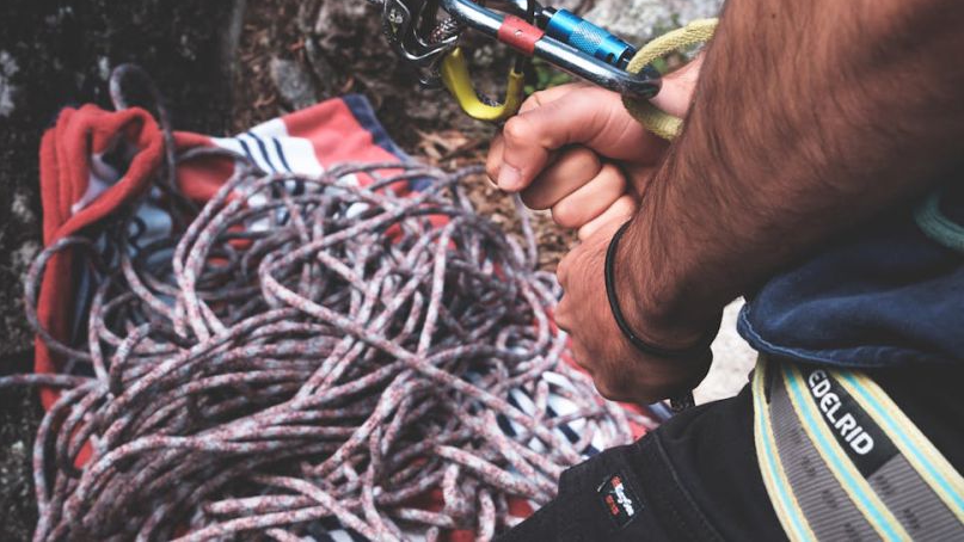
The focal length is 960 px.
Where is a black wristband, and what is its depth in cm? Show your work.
Pixel: (625, 322)
Endpoints: (603, 260), (671, 358)
Span in the image = sqrt((671 - 603)**2 + (358 - 260)**2) = 119 px
True span ~ 6.7 cm
Depth = focal length * true span / span in the image = 960 * 6.7 / 119 = 54.1 cm
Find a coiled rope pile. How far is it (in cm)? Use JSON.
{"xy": [305, 369], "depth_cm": 84.0}
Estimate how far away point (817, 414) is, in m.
0.43
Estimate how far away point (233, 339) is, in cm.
82.4
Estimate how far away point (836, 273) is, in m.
0.43
